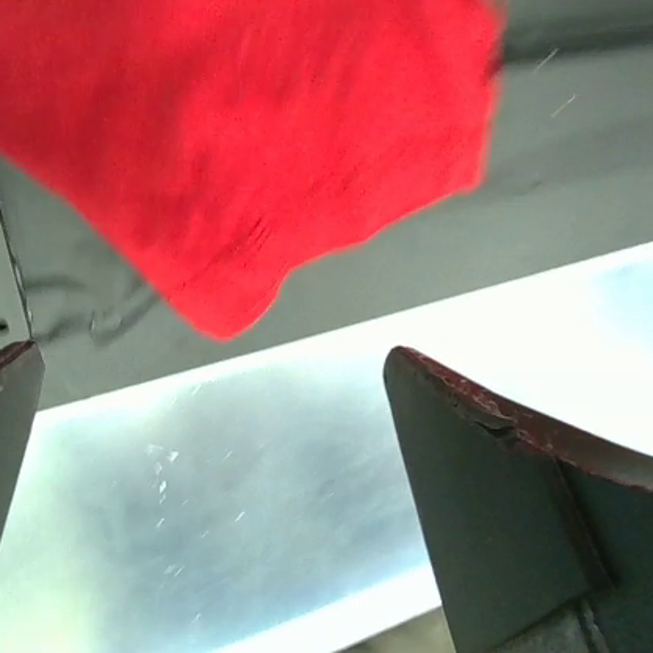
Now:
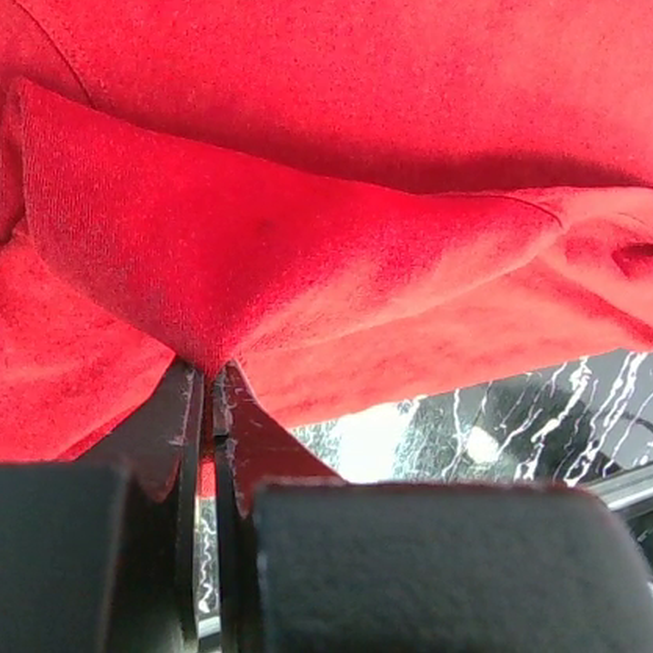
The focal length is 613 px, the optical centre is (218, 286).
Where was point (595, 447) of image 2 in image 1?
out of view
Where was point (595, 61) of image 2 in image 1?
out of view
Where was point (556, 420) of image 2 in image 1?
out of view
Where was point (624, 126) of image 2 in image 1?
out of view
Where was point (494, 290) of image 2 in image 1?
out of view
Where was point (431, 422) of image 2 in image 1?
out of view
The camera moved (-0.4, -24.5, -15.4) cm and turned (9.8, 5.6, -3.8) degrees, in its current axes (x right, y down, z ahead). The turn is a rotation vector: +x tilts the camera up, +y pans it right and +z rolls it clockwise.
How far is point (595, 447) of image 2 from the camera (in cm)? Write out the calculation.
Same point in image 1: out of view, so can't triangulate
Depth by eye ≈ 43.8 cm
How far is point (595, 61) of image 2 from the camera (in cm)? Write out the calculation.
Same point in image 1: out of view, so can't triangulate
Depth by eye ≈ 24.9 cm
